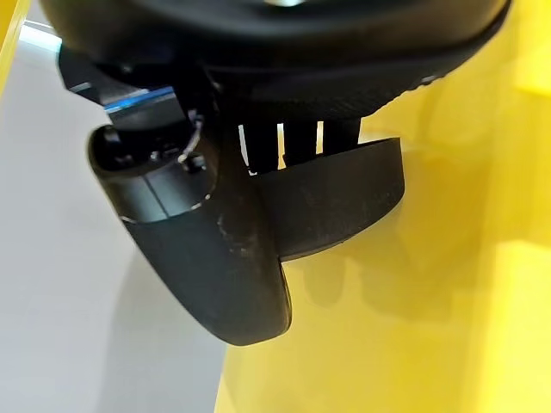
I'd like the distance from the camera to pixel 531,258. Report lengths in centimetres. I'd estimate 9 centimetres.
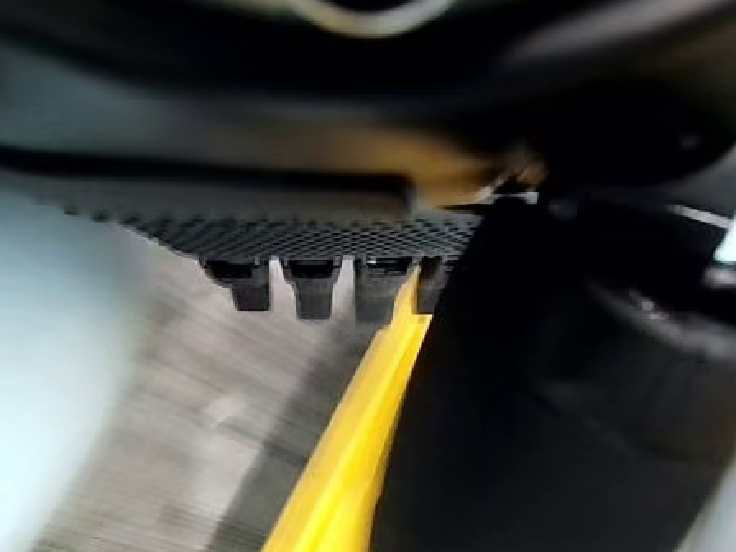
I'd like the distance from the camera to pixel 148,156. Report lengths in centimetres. I'd estimate 6 centimetres.
